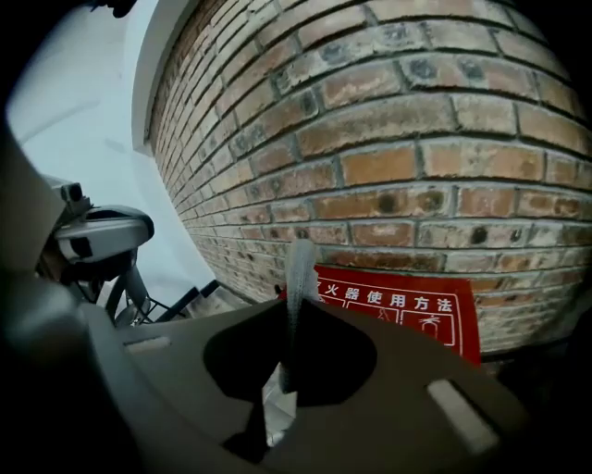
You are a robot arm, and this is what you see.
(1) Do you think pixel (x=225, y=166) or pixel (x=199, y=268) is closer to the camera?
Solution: That's pixel (x=225, y=166).
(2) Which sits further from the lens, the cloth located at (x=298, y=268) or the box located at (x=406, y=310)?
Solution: The more distant is the box.
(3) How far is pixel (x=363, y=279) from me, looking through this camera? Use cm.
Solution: Around 24.3 cm.
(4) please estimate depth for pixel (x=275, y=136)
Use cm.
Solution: Roughly 23.5 cm.
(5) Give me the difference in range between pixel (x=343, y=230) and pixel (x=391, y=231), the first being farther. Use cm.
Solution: By about 5.0 cm.
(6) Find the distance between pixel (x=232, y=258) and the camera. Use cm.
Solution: 67.3 cm, roughly.
